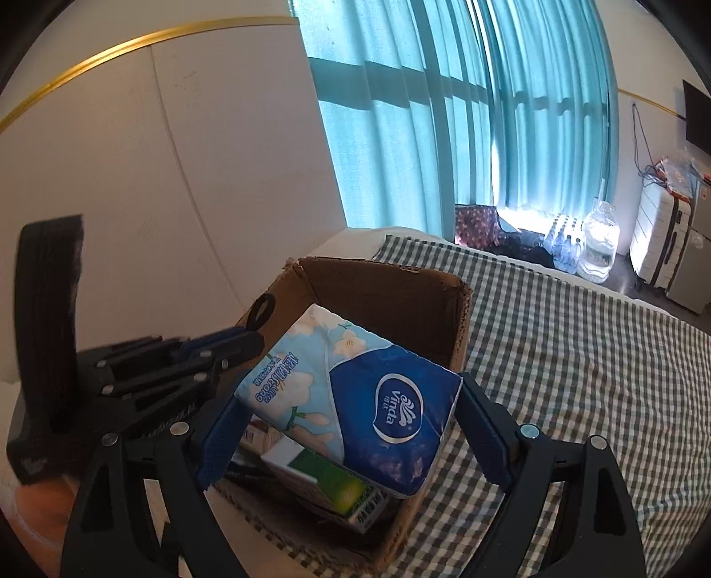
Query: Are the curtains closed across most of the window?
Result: Yes, they mostly cover it.
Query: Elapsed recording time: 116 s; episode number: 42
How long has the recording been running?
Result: The recording has been running for 116 seconds.
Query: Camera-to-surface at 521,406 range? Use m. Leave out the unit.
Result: 0.255
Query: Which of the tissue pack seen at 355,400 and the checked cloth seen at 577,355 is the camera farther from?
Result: checked cloth
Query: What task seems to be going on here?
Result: Moving a pack of tissues into or out of a box
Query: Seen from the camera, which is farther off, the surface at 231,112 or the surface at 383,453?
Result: surface at 231,112
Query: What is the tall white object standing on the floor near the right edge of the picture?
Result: It is a white suitcase.
